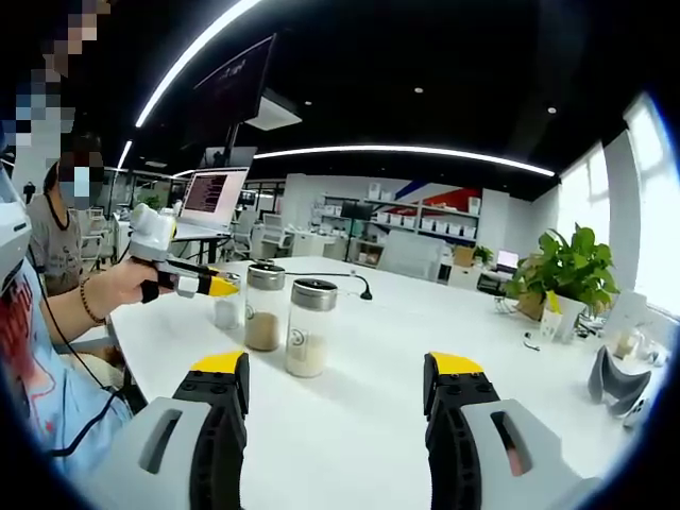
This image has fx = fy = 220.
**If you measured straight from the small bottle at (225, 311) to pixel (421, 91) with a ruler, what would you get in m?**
2.64 m

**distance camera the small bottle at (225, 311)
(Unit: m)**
0.33 m

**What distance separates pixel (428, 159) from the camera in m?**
4.45 m

